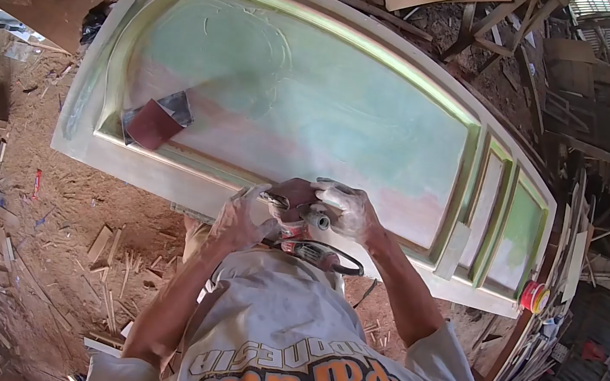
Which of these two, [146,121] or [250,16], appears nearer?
[146,121]

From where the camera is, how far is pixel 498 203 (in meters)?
0.909

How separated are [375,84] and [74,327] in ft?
7.431

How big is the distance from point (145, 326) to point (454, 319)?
2451mm

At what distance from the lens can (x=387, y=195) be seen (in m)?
0.774

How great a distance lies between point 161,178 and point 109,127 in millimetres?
228

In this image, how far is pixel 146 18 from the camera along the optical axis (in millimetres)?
548

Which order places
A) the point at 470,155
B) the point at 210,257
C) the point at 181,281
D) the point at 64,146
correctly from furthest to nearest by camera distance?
1. the point at 470,155
2. the point at 64,146
3. the point at 210,257
4. the point at 181,281

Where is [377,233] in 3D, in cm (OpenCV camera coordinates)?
(13.9, 8.0, 48.4)

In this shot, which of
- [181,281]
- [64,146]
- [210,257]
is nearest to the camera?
[181,281]

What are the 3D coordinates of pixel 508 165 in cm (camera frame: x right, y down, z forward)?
(89.8, -13.1, 90.6)

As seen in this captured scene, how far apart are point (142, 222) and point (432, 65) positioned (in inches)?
61.36

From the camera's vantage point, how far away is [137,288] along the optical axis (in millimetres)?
1280

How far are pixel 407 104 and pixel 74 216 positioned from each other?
1791 millimetres

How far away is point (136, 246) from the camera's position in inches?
49.49

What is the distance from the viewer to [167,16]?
561 mm

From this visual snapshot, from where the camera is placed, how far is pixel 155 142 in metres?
0.556

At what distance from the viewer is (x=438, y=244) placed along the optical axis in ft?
2.759

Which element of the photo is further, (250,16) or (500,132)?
(500,132)

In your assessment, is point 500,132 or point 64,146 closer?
point 64,146

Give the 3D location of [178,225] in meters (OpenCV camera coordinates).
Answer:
(-0.700, 0.190, 1.336)

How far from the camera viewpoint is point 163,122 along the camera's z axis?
0.538 meters

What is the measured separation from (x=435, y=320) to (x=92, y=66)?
1.031 meters
